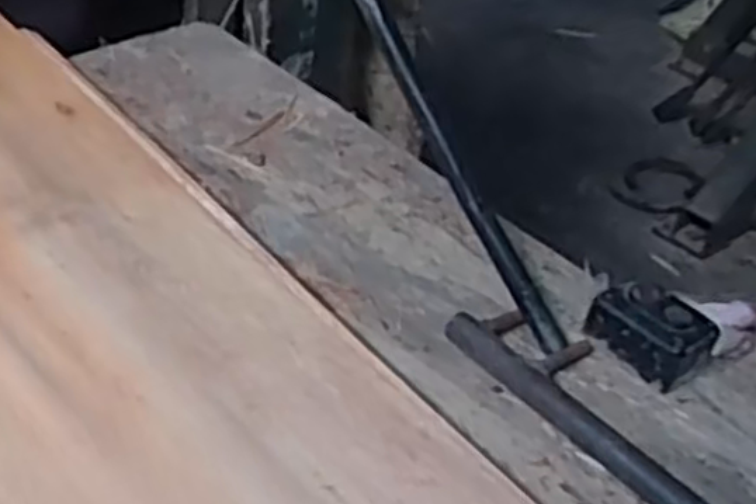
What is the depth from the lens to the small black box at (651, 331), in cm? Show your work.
Opposite edges: (602, 290), (698, 368)
Physical size across the line of sight ≈ 12.8 cm
Apparent size = √((698 − 602)² + (368 − 290)²) = 124 px
Focal length ≈ 960 px
Depth = focal length × physical size ÷ apparent size = 960 × 12.8 ÷ 124 = 99.1 cm
